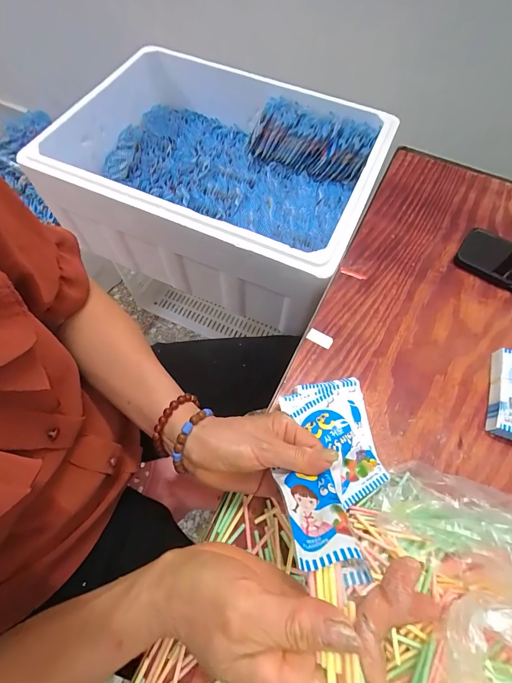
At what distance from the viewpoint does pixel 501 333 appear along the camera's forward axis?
1.417ft

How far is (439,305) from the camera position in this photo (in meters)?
0.450

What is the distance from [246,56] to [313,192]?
0.277 m

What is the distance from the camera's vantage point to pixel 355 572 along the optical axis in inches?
7.88

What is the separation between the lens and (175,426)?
28.8cm

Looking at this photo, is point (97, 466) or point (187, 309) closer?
point (97, 466)

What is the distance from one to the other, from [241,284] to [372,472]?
366 mm

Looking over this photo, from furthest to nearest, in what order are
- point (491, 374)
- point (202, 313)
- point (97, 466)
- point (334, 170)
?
point (202, 313), point (334, 170), point (491, 374), point (97, 466)

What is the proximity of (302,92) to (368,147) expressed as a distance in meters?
0.180

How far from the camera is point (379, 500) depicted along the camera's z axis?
305 mm

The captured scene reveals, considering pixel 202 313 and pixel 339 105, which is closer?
pixel 339 105

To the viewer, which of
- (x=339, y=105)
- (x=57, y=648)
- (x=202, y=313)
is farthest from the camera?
(x=202, y=313)

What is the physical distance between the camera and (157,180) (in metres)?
0.691

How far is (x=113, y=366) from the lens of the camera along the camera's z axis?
1.016 feet

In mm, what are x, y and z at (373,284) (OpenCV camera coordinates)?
(167, -81, 464)

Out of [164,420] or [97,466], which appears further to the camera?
[97,466]

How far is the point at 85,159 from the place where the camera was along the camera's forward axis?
2.220 feet

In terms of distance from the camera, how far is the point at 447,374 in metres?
0.405

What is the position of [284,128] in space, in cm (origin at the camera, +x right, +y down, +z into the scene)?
(5.7, -43.3, 66.5)

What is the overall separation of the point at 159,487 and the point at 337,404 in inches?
12.91

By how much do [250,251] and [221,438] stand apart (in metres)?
0.307

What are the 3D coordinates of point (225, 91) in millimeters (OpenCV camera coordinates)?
(-66, -540, 705)

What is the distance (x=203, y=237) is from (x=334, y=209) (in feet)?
0.992
